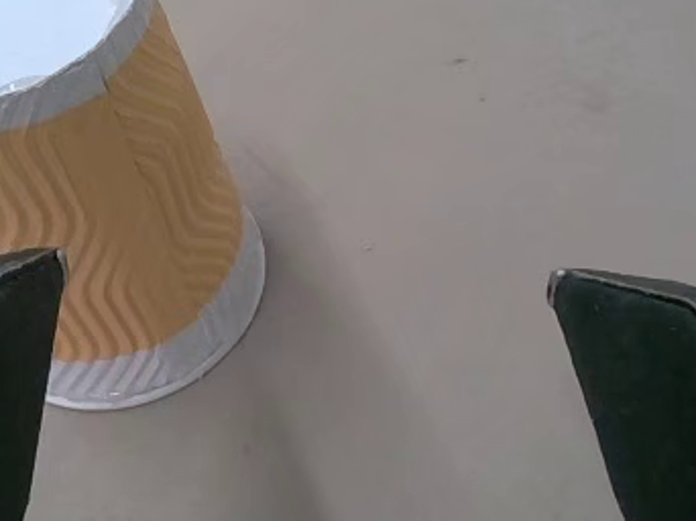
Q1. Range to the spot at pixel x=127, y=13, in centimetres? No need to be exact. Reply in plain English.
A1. In this image, the depth of the spot at pixel x=127, y=13 is roughly 13 cm.

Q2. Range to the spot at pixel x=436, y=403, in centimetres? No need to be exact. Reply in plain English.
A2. In this image, the depth of the spot at pixel x=436, y=403 is roughly 18 cm.

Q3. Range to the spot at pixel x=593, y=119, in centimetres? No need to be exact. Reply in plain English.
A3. In this image, the depth of the spot at pixel x=593, y=119 is roughly 23 cm.

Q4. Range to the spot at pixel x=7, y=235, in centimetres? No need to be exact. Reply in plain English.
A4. In this image, the depth of the spot at pixel x=7, y=235 is roughly 14 cm.

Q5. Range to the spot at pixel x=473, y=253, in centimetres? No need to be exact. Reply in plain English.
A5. In this image, the depth of the spot at pixel x=473, y=253 is roughly 20 cm.

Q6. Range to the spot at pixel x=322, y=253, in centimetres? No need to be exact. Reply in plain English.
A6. In this image, the depth of the spot at pixel x=322, y=253 is roughly 20 cm.

